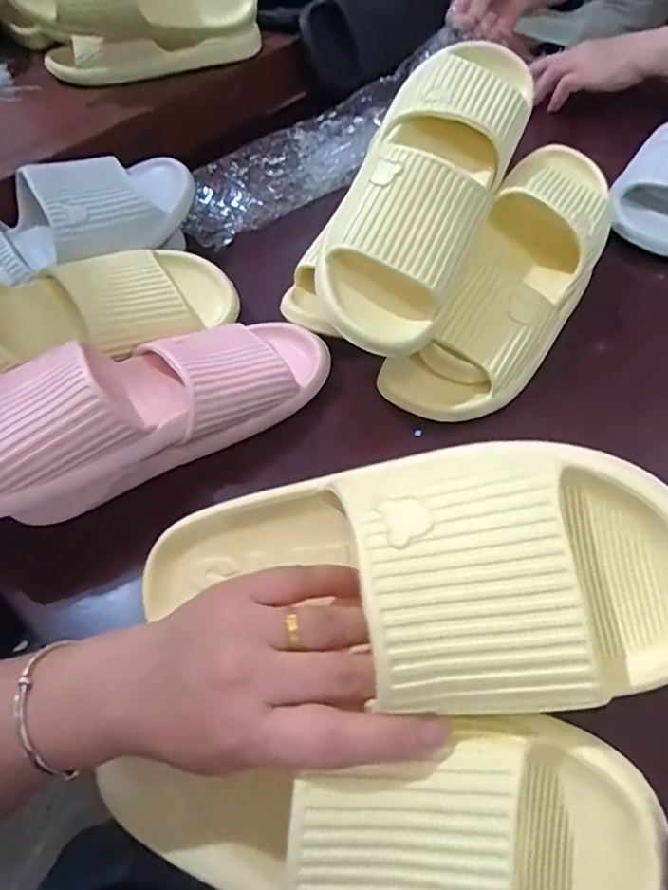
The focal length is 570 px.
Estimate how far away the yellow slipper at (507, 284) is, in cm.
47.7
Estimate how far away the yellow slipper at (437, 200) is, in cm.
44.1
